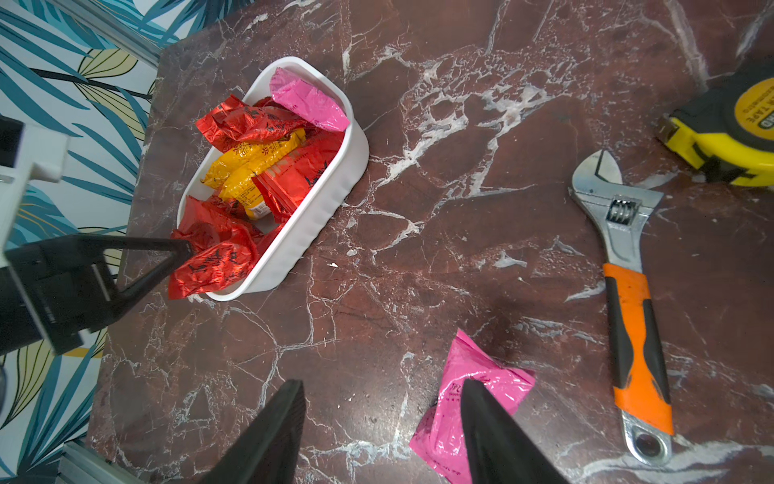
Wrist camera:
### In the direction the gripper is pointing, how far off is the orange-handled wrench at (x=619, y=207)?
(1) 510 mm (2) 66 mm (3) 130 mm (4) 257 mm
3

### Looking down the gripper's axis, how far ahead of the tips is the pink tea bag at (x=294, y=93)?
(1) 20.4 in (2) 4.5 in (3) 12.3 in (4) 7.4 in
4

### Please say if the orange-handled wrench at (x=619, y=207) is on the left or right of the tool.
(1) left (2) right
2

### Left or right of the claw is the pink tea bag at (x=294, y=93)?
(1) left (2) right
1

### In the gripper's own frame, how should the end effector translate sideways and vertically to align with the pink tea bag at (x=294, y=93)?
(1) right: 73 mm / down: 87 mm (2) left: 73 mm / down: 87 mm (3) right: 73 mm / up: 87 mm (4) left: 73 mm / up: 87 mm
4

